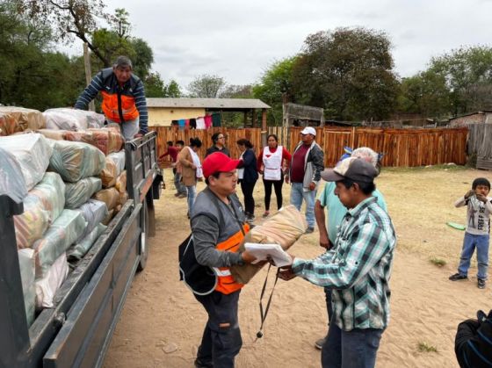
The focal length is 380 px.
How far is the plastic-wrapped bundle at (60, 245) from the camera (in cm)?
189.9
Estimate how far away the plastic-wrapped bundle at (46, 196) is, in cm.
202.8
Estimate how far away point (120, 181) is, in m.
3.452
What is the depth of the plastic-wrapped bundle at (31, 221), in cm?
167.1
